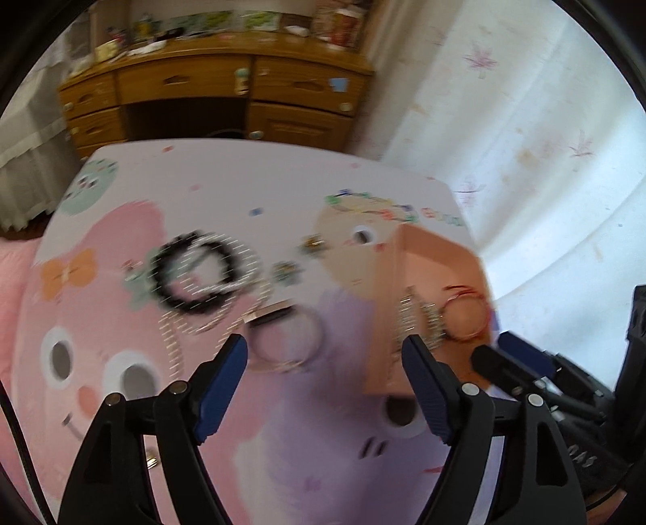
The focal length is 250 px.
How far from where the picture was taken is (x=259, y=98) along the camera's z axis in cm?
60.1

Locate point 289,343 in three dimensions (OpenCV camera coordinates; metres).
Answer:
(-0.029, 0.063, 0.217)

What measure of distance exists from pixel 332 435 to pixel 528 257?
0.33 metres

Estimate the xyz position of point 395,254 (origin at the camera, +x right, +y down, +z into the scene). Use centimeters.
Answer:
(7.3, -2.0, 23.6)

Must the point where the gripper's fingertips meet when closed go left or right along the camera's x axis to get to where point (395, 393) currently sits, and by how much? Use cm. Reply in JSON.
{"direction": "right", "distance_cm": 5.8}

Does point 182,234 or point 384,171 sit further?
point 384,171

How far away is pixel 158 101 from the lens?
599mm

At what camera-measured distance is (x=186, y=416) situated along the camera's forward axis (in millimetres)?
60

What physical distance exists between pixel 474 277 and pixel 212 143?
0.41m

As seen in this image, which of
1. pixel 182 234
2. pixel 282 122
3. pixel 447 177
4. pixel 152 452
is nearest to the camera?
pixel 152 452

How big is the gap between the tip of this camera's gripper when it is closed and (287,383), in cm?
9.7

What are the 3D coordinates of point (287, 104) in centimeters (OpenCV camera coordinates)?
(-10.5, -52.4, 63.2)

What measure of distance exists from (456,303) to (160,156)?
0.46m

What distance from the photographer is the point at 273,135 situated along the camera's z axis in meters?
0.73

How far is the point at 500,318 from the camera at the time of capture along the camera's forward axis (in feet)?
0.95

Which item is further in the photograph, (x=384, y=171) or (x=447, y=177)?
(x=447, y=177)

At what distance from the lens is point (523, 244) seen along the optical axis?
0.877ft

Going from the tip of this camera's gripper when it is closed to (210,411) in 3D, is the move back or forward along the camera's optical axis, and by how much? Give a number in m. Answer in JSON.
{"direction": "back", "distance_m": 0.063}

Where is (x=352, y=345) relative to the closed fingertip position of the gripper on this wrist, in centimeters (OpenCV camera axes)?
(2.9, 3.4, 10.0)

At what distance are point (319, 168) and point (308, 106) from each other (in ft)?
1.55

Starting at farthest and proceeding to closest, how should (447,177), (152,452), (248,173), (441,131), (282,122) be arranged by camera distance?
(282,122) → (447,177) → (441,131) → (248,173) → (152,452)

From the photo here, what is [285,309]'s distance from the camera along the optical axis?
229mm

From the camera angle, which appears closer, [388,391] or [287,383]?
[388,391]

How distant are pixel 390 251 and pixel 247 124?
70.5 cm

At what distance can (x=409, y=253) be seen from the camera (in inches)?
11.63

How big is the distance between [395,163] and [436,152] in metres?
0.09

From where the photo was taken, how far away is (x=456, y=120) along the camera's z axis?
34.1 centimetres
